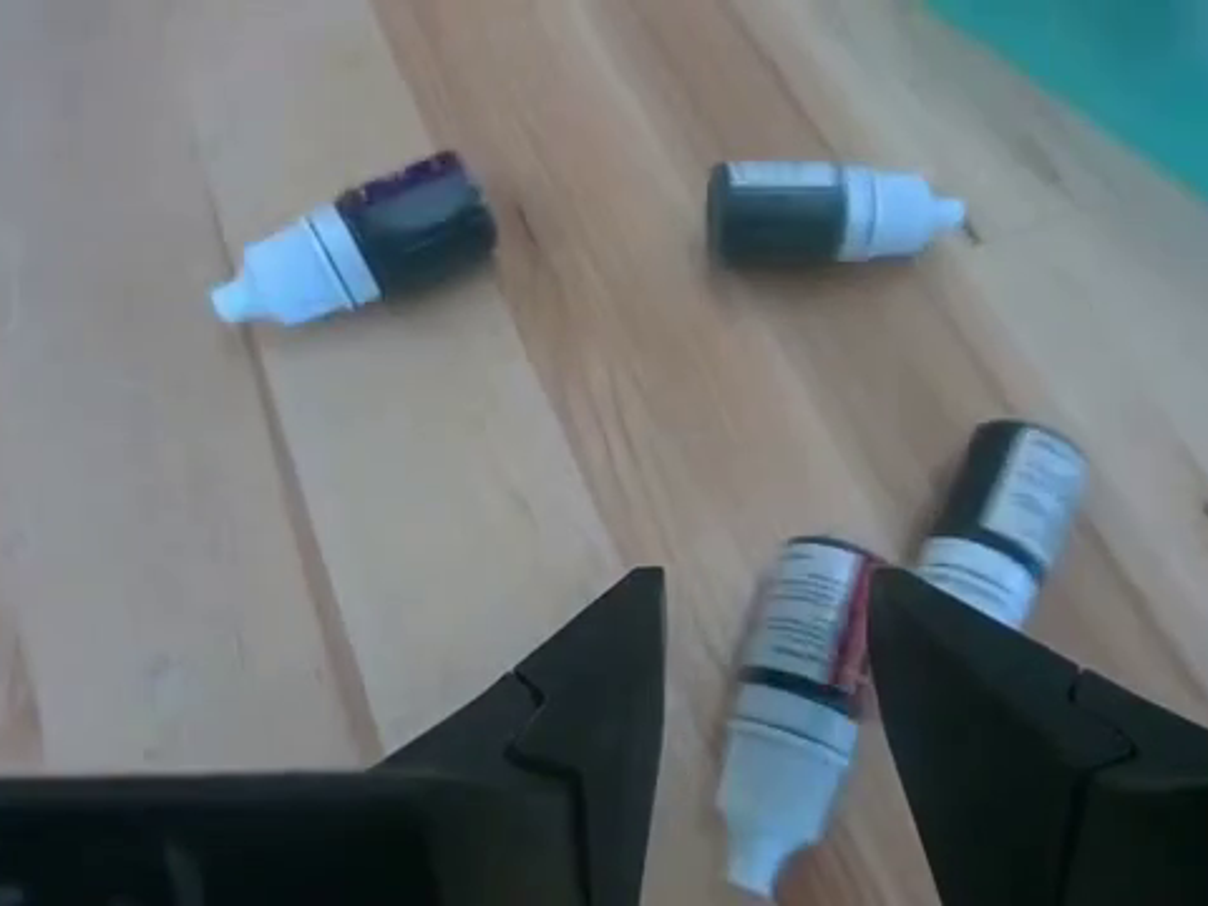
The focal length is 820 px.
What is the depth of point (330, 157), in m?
0.165
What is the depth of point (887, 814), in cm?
12.3
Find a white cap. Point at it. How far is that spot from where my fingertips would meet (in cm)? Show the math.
Where the fingertips would meet: pixel (769, 597), depth: about 10.9 cm
White cap: pixel (902, 215), depth: about 15.2 cm
Forward = object depth - fingertip depth = 15.2 - 10.9 = 4.3 cm
Right of the fingertips: about 2.9 cm
Down from the fingertips: about -6.4 cm
Total distance = sqrt(forward^2 + right^2 + down^2) = sqrt(4.3^2 + 2.9^2 + (-6.4)^2) = 8.2 cm
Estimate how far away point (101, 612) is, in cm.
12.6
